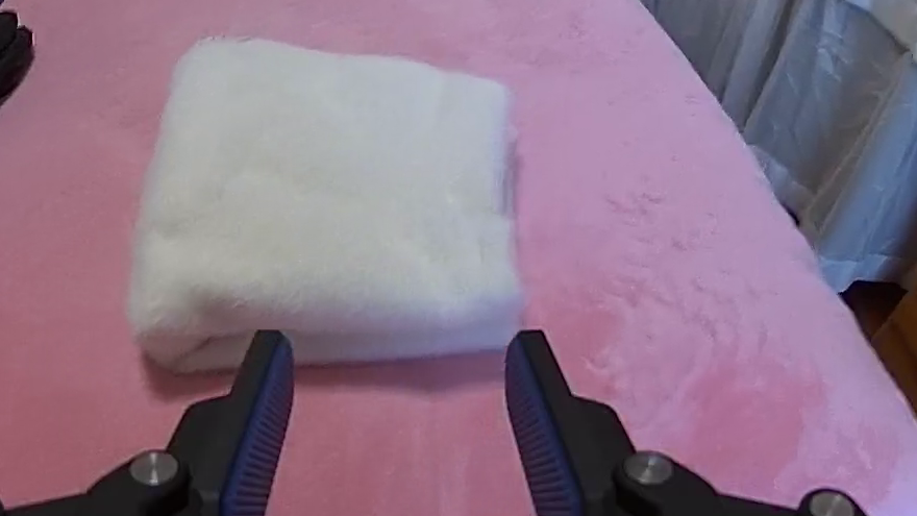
Which side of the image centre is crowded by the white fleecy garment seen at x=318, y=198, left or right?
left

If the image were flipped top to bottom before planning, on which side, left or right, would the white fleecy garment seen at x=318, y=198 appear?
left

